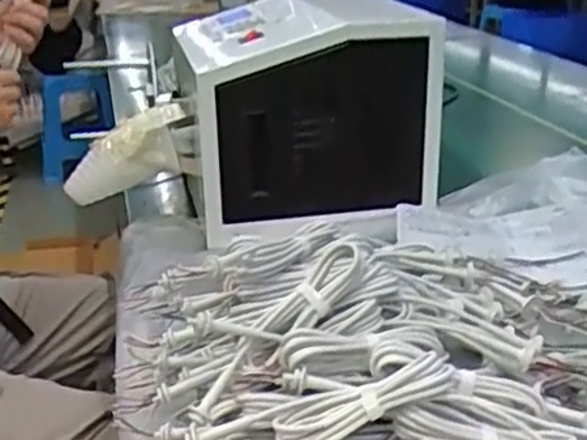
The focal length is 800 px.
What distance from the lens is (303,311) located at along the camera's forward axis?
62.1 centimetres

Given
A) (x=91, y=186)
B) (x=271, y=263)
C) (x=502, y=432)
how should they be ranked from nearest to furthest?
(x=502, y=432), (x=271, y=263), (x=91, y=186)

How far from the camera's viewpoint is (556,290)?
859 mm

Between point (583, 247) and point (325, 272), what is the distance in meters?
0.468

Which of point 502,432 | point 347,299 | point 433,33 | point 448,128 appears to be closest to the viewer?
point 502,432

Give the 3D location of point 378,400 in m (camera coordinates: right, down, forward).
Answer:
(0.059, 0.124, 0.544)

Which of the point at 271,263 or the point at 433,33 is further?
the point at 433,33

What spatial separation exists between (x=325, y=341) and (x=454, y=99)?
1202mm

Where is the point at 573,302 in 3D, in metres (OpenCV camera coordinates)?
(0.299, 0.088, 0.840)

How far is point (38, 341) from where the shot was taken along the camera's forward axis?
1248 millimetres

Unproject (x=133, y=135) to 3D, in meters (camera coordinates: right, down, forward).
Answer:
(-0.194, -0.103, 0.978)

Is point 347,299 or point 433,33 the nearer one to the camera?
point 347,299

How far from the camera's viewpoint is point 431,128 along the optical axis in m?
0.984

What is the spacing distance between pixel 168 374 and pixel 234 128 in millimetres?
375

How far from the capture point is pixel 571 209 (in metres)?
1.019

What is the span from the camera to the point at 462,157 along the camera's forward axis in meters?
1.702

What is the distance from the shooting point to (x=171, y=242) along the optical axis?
3.469 ft

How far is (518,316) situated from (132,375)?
0.372m

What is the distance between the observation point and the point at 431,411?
1.809 ft

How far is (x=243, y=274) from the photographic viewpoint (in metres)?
0.730

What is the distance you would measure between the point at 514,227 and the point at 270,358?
530 mm

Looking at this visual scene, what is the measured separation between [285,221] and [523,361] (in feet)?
1.387

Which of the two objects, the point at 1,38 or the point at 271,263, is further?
the point at 1,38
